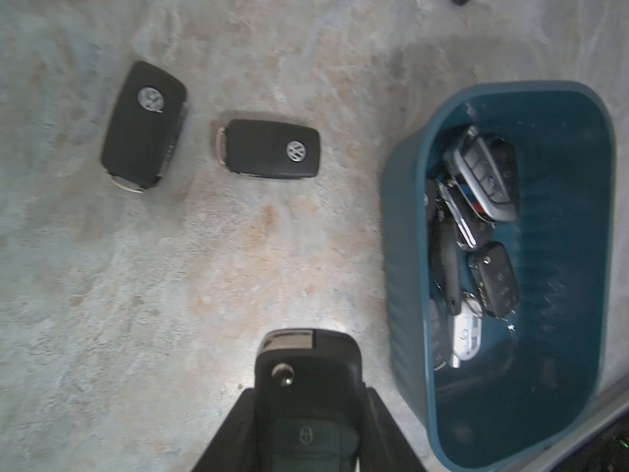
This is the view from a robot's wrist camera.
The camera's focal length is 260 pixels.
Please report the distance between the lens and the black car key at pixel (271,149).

I'd say 17.1 cm.

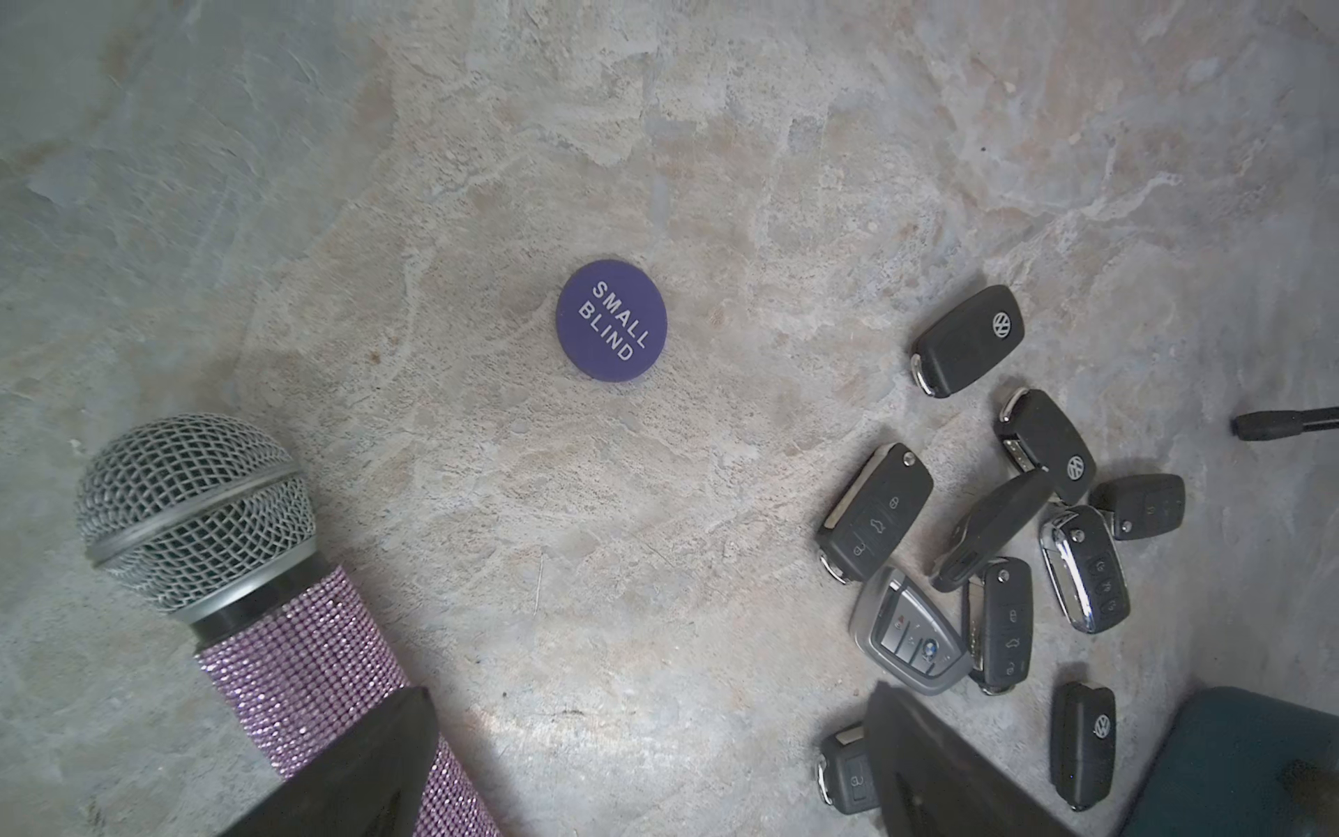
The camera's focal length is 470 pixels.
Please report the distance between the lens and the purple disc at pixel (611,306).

I'd say 19.3 cm.

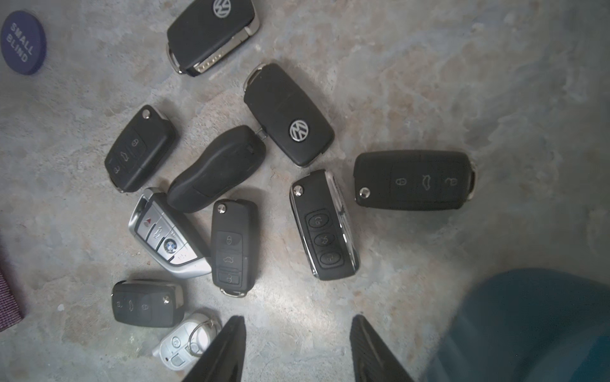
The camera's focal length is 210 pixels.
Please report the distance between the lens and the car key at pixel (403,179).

I'd say 12.9 cm.

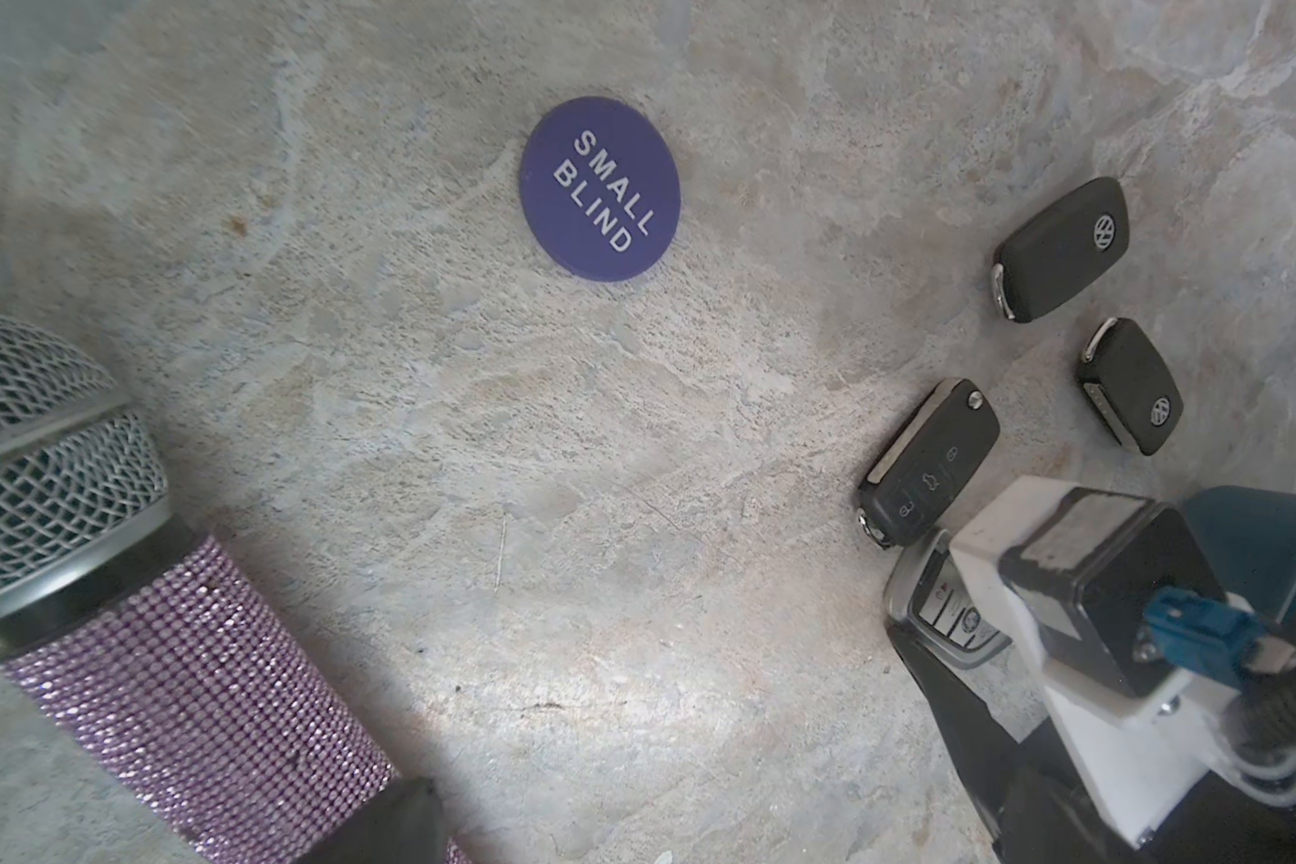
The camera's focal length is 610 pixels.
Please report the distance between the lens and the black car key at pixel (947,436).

I'd say 23.2 cm.

